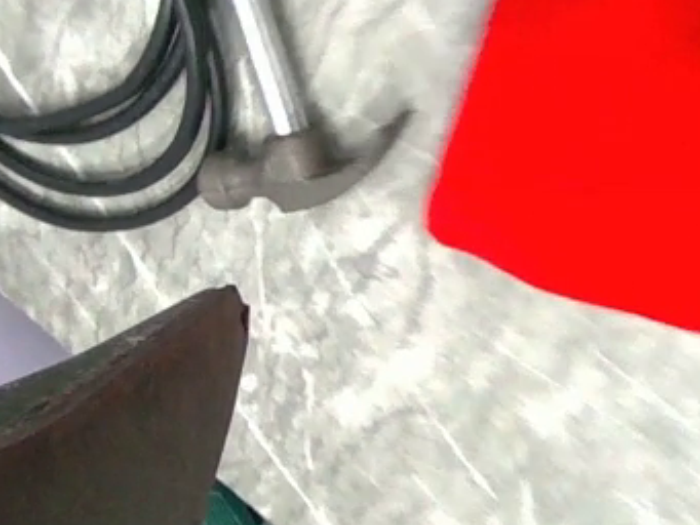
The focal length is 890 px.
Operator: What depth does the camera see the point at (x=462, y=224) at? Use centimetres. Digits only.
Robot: 24.4
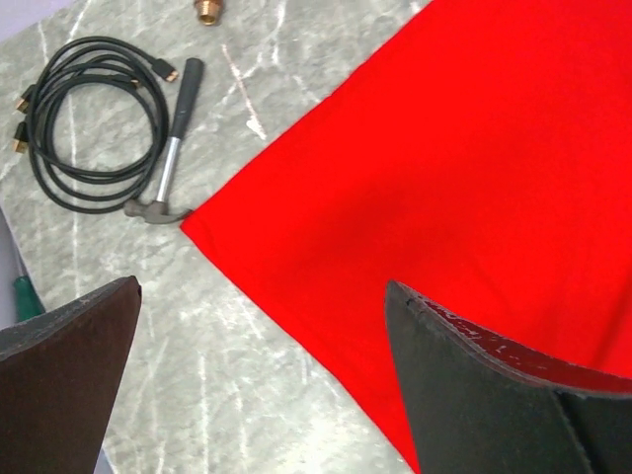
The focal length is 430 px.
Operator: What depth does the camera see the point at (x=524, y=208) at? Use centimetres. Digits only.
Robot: 40.7
